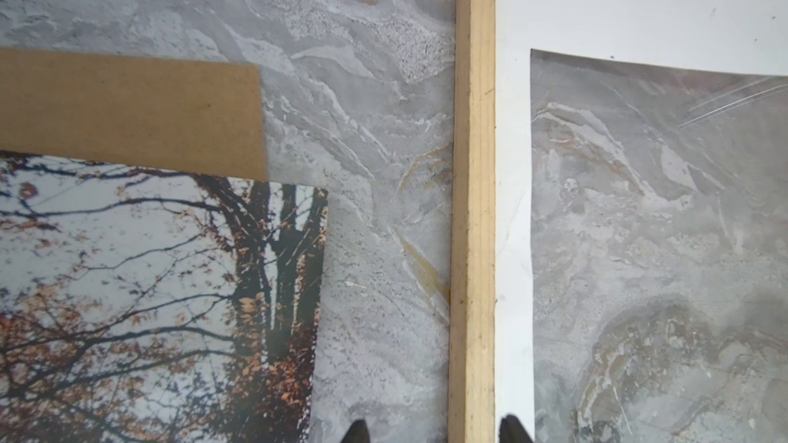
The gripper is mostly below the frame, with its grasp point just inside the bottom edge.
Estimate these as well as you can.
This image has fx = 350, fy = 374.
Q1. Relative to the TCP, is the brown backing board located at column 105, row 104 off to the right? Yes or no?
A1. No.

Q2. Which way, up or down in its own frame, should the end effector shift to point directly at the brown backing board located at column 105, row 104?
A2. Up.

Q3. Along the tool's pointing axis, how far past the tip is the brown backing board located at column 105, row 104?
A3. About 8.4 cm.

